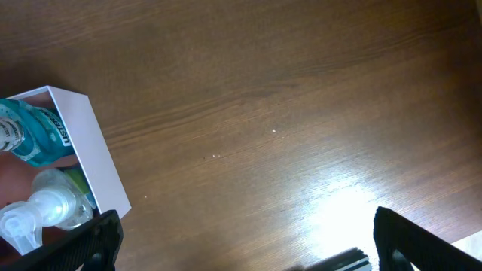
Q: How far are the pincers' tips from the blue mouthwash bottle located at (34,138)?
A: ~10.2 in.
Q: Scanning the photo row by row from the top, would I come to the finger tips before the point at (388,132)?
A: No.
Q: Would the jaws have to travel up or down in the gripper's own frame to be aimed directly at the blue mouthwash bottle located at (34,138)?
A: Down.
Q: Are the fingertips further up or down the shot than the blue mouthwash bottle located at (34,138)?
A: Down.
